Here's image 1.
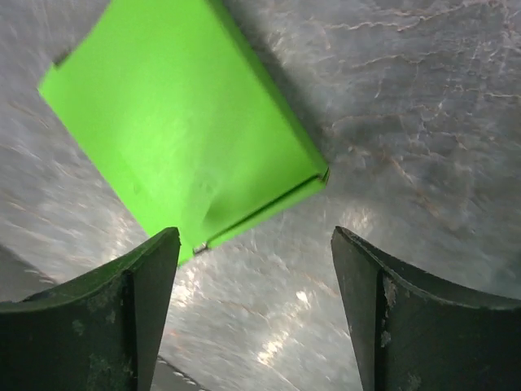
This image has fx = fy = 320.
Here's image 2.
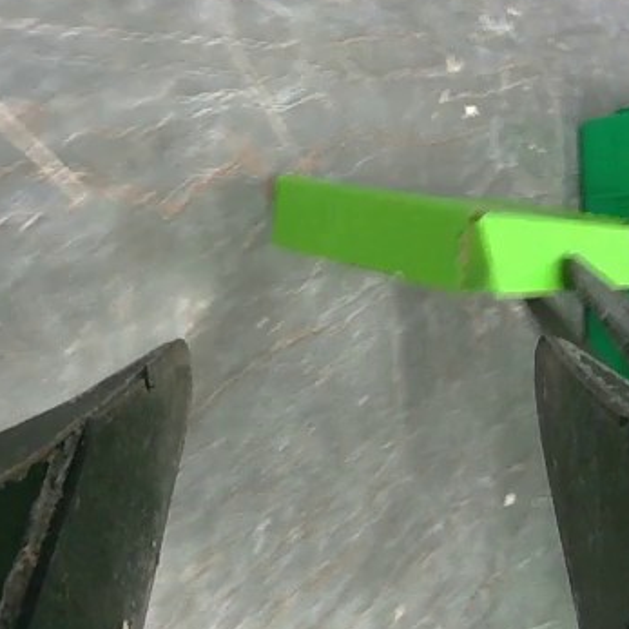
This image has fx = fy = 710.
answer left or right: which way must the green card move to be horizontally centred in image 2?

Left

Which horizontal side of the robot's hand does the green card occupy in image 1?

Left

